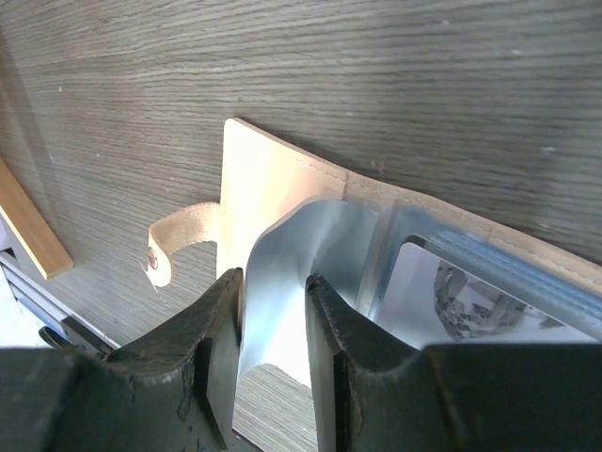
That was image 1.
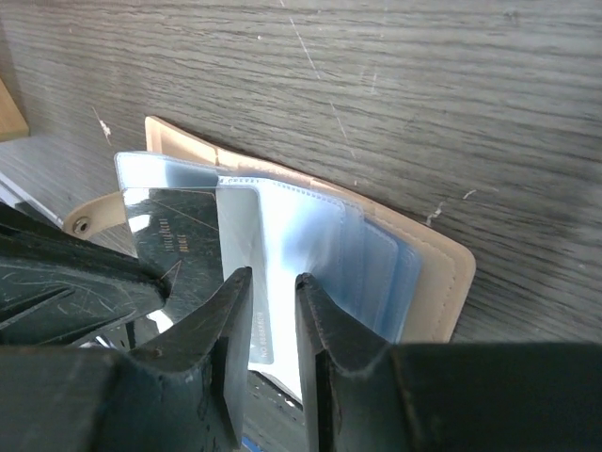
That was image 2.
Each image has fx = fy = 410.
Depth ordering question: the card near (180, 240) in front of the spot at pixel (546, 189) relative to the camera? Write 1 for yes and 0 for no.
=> 0
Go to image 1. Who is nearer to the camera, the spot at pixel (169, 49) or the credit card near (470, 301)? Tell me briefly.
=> Going with the credit card near (470, 301).
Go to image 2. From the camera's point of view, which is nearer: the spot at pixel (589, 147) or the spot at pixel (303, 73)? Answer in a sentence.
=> It's the spot at pixel (589, 147).
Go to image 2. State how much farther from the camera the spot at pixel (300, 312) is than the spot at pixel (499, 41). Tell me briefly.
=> Looks like 2.3 cm.
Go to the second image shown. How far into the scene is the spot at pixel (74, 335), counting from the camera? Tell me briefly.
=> Close to 16.7 cm.
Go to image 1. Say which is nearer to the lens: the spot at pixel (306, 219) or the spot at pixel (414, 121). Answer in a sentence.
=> I'd say the spot at pixel (414, 121).
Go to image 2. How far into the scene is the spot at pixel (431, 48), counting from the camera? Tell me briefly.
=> About 10.0 cm.
